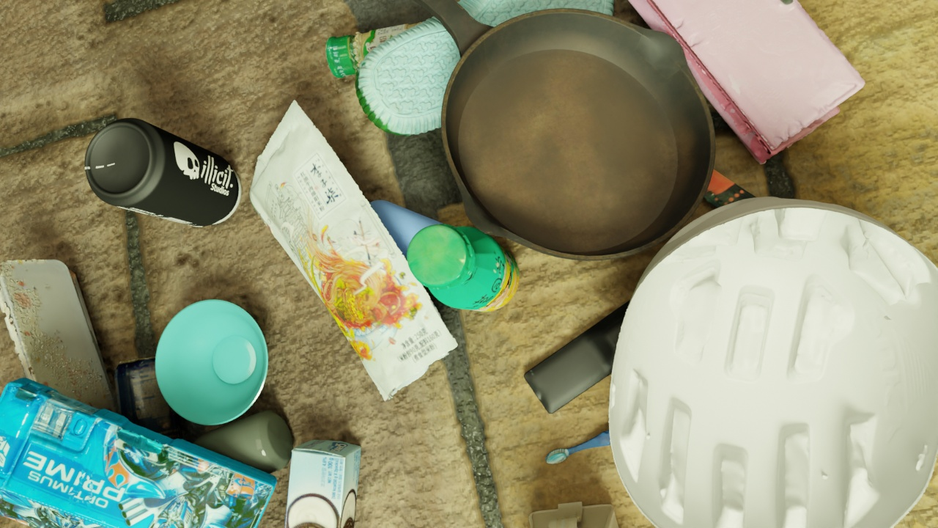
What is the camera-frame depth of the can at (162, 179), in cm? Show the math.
Edges: (87, 149), (240, 198)
True size parallel to the image plane ≈ 15.7 cm
Apparent size = √((240 - 87)² + (198 - 149)²) = 161 px
Focal length ≈ 670 px
Distance = focal length · true size / apparent size = 670 · 15.7 / 161 = 65.3 cm
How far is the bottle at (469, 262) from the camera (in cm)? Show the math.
Edges: (410, 268), (518, 269)
True size parallel to the image plane ≈ 9.0 cm
Apparent size = √((518 - 410)² + (269 - 268)²) = 108 px
Distance = focal length · true size / apparent size = 670 · 9.0 / 108 = 55.8 cm
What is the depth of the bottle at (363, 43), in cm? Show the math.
Edges: (327, 39), (418, 23)
True size parallel to the image plane ≈ 9.3 cm
Apparent size = √((418 - 327)² + (39 - 23)²) = 92 px
Distance = focal length · true size / apparent size = 670 · 9.3 / 92 = 67.7 cm
